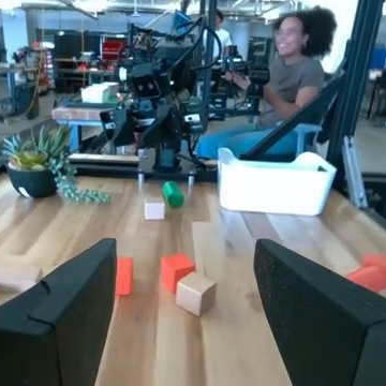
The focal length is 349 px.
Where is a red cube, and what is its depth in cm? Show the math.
Position in the image: (176, 271)
Opposite edges: (162, 282), (185, 254)
Span in the image = √((185 − 162)² + (282 − 254)²) = 36 px
True span ≈ 4.2 cm
Depth = focal length × true span ÷ span in the image = 349 × 4.2 ÷ 36 = 40.7 cm
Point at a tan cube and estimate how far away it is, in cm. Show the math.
Position in the image: (195, 292)
Opposite edges: (177, 283), (212, 303)
Span in the image = √((212 − 177)² + (303 − 283)²) = 40 px
True span ≈ 4.4 cm
Depth = focal length × true span ÷ span in the image = 349 × 4.4 ÷ 40 = 38.4 cm
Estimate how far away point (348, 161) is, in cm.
70.8
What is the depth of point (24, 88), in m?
4.36
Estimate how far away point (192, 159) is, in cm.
79.4
